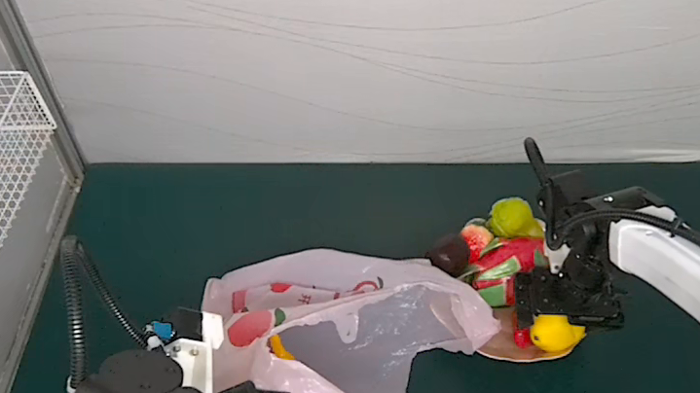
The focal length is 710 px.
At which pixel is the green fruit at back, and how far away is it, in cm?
(510, 219), 103.2 cm
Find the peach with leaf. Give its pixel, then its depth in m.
(476, 236), 1.023 m
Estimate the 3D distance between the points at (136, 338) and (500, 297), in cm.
53.7
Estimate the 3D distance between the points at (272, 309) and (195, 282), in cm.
33.0
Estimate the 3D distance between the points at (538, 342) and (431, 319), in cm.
14.6
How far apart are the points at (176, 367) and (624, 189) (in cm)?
48.5
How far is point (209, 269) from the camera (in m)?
1.039
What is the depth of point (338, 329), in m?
0.769
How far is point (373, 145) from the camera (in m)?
1.286
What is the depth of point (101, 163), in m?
1.273
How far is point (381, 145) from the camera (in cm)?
129.2
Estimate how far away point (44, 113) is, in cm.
81.0
